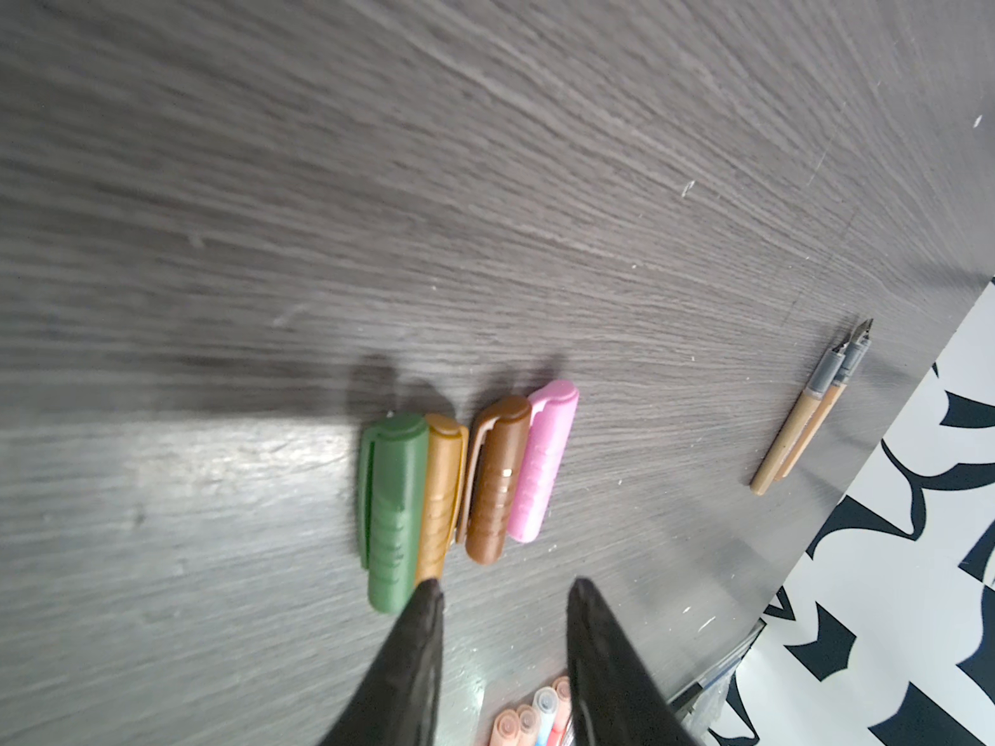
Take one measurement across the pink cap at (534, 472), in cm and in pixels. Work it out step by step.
Actual size ~ 5.8 cm
Endpoints: (517, 540), (558, 380)
Size in the image = sqrt((558 - 517)**2 + (540 - 380)**2) = 165 px
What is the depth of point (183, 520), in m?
0.09
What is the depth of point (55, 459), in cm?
7.6
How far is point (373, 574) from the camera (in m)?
0.12
